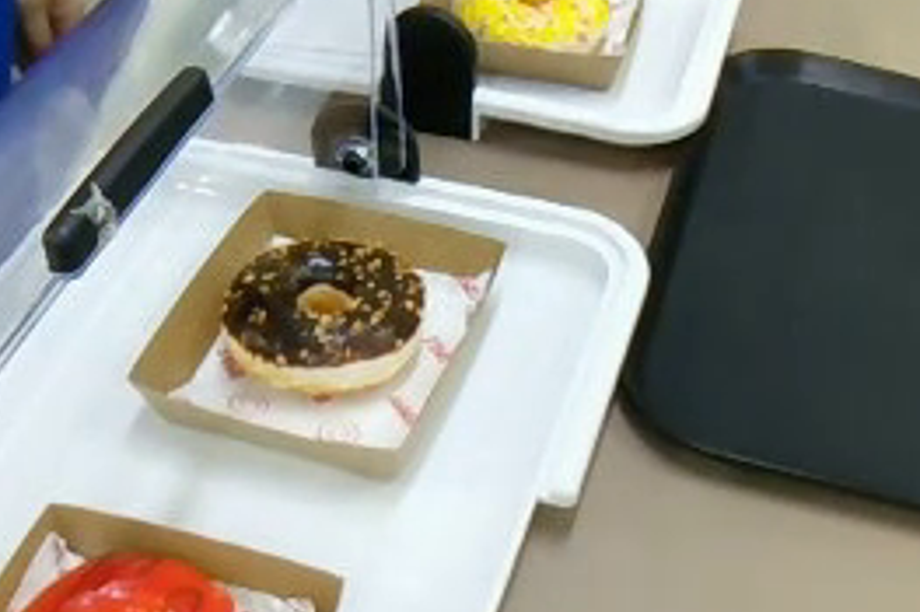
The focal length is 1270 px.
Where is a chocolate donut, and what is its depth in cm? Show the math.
Position in the image: (323, 312)
Edges: (225, 307), (416, 326)
Size in pixels = √((416 − 225)² + (326 − 307)²) = 192 px
True size ≈ 8.9 cm
Distance = focal length × true size / size in pixels = 1270 × 8.9 / 192 = 58.9 cm
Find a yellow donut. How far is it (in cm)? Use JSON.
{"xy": [533, 5], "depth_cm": 75.1}
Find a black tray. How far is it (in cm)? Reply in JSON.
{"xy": [897, 306], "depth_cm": 61.9}
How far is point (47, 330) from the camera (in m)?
0.613
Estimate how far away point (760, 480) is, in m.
0.542
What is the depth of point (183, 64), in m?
0.430
